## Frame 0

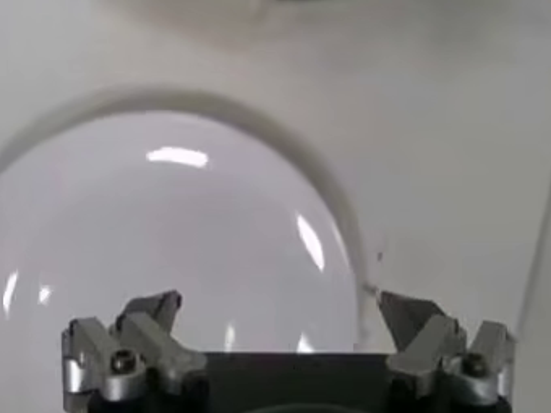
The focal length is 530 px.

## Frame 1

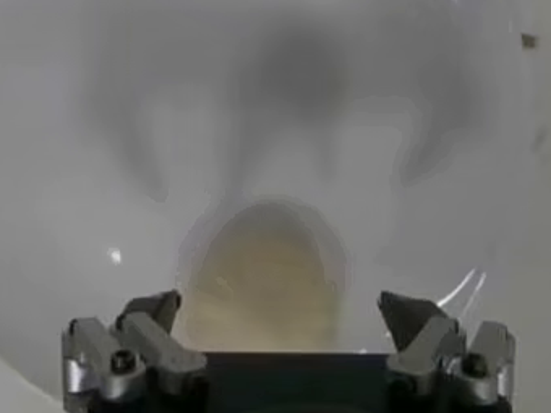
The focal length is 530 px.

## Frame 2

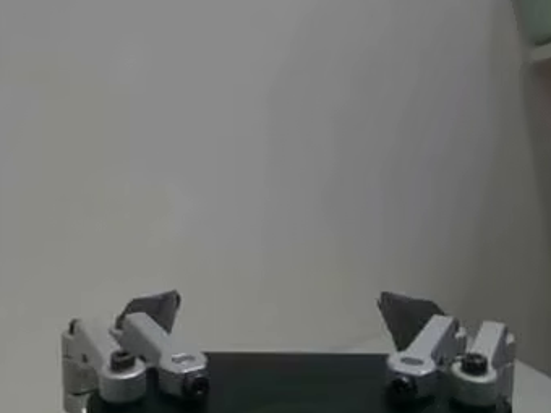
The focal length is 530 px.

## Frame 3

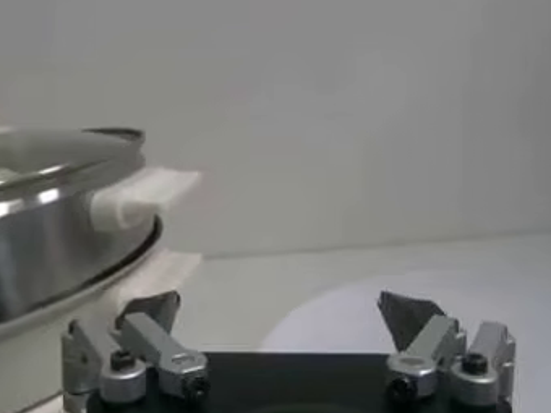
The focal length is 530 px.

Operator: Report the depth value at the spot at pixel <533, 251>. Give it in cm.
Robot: 65.9 cm
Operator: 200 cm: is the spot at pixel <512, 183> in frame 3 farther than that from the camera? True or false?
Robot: false
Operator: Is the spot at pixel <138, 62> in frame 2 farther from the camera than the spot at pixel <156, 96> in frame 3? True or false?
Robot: false
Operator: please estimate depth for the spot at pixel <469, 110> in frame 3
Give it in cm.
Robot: 67.2 cm
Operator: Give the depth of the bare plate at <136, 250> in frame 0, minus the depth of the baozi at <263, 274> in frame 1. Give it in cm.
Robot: 12.1 cm
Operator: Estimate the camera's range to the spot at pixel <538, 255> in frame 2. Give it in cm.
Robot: 71.3 cm
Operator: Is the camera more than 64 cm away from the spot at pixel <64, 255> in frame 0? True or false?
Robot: false
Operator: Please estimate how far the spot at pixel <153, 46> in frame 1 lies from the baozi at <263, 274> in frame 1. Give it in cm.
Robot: 13.3 cm
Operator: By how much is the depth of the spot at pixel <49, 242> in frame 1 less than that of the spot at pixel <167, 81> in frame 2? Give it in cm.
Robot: 31.3 cm
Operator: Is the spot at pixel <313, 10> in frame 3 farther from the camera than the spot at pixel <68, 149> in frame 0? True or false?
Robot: true
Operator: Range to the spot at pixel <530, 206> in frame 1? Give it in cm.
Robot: 31.0 cm
